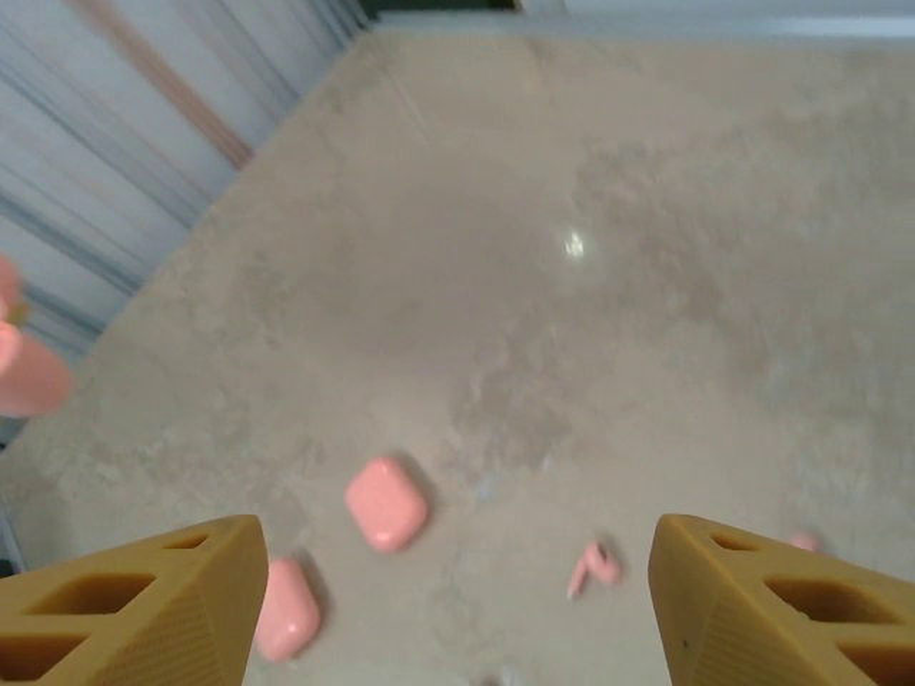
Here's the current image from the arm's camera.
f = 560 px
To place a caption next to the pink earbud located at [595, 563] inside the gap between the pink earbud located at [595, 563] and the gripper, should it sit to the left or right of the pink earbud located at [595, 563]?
Left.
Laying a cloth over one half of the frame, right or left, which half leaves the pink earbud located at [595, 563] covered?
Right.
